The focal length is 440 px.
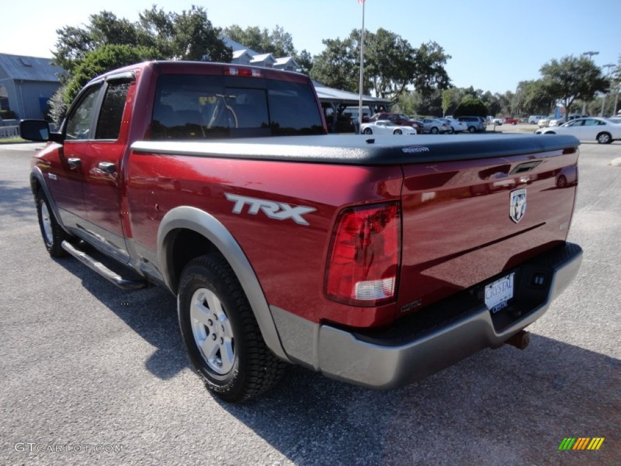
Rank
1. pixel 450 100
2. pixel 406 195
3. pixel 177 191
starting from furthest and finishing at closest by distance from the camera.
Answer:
pixel 450 100 > pixel 177 191 > pixel 406 195

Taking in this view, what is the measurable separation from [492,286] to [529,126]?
74896mm

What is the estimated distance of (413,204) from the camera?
1.73 metres

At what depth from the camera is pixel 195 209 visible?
2.33m

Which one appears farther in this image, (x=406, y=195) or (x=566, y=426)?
(x=566, y=426)

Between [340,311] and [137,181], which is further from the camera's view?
[137,181]

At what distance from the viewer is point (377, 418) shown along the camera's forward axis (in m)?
2.40

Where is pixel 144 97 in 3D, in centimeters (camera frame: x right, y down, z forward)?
(-113, -92, 297)

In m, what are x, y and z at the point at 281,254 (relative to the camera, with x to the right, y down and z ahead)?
(-0.13, 0.09, 1.89)

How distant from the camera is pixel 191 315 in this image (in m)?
2.64

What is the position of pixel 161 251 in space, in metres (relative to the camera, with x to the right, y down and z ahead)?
(-0.91, 0.11, 2.69)

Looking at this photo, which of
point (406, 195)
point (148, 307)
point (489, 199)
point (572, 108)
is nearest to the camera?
point (406, 195)

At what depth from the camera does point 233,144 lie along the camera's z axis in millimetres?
2234

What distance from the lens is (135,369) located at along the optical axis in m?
2.88

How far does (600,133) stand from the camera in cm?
2402

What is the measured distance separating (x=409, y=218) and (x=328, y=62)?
5876 cm

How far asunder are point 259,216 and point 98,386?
167 cm

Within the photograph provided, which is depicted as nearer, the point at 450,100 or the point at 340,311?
the point at 340,311

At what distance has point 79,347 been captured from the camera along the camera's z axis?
3170 millimetres

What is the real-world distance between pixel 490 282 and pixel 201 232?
60.1 inches

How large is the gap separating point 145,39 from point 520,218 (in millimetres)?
40845

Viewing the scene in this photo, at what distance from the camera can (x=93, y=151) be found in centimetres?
336

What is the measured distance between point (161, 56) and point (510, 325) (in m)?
31.7
